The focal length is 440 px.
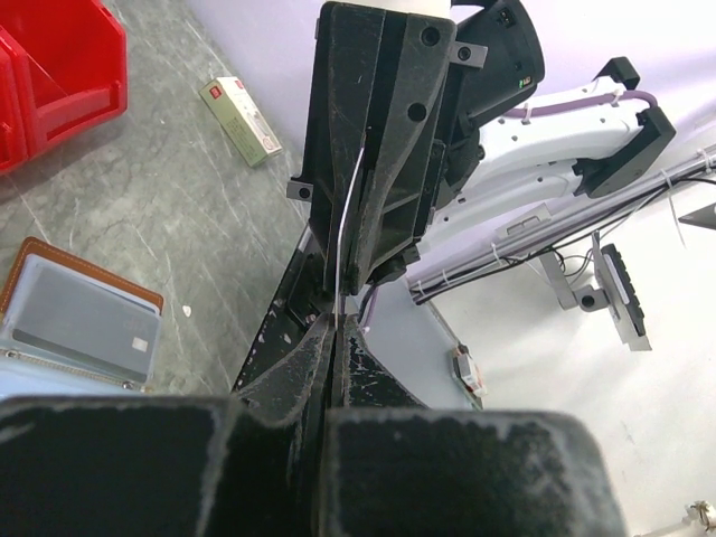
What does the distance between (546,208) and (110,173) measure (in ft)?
2.381

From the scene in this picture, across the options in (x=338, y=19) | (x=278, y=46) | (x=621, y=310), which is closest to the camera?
(x=338, y=19)

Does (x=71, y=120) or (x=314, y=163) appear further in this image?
(x=71, y=120)

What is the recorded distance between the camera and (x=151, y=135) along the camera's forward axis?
0.436m

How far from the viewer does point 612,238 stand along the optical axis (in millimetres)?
886

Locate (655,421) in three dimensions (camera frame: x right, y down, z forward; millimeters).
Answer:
(729, 367, 1060)

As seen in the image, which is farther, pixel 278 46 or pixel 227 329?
pixel 278 46

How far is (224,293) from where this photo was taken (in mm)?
425

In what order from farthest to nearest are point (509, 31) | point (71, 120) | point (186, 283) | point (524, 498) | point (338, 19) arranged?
1. point (186, 283)
2. point (71, 120)
3. point (509, 31)
4. point (338, 19)
5. point (524, 498)

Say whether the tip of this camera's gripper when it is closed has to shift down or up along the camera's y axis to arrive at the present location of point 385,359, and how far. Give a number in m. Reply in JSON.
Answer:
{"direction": "down", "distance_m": 0.115}

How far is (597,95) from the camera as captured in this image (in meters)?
0.390

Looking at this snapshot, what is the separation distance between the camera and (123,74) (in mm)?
358

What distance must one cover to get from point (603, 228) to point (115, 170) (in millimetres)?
794

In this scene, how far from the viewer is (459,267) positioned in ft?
2.813

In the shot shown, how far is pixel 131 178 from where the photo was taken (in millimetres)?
388

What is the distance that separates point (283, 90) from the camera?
73.2 cm

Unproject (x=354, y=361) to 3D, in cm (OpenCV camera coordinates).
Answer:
(-0.1, 2.0, 9.8)

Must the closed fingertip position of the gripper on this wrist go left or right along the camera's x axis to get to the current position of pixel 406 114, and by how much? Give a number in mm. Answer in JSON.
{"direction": "right", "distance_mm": 19}

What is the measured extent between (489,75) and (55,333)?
0.305 metres

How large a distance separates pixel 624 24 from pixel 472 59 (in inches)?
24.47

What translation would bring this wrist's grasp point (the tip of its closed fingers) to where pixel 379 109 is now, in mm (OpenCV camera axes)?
(8, -86, 32)

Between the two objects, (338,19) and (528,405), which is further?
(528,405)

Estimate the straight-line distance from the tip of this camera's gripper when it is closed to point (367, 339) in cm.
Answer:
50.4

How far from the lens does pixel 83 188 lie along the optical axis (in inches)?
13.39

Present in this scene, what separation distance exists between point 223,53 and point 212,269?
40.3cm

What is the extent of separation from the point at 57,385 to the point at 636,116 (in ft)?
1.624

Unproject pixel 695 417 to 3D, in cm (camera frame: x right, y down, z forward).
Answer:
(81.1, 35.1, 103.9)
